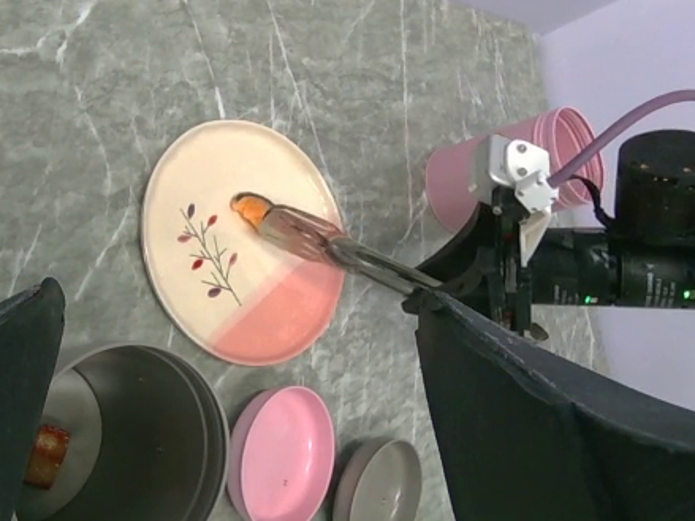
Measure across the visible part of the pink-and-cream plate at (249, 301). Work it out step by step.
Physical size ~ 20.8 cm
Edge pixels: (235, 121), (248, 365)
Size in the image = sqrt((248 - 235)**2 + (365 - 121)**2) = 244 px
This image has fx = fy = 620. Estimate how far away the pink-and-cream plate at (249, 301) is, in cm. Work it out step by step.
Depth = focal length * physical size / size in the image = 620 * 20.8 / 244 = 52.9 cm
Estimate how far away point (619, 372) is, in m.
0.935
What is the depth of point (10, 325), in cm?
12.0
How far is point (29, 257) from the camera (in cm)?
41.7
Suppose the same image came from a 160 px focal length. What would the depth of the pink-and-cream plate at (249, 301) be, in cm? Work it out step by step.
Depth = focal length * physical size / size in the image = 160 * 20.8 / 244 = 13.6 cm
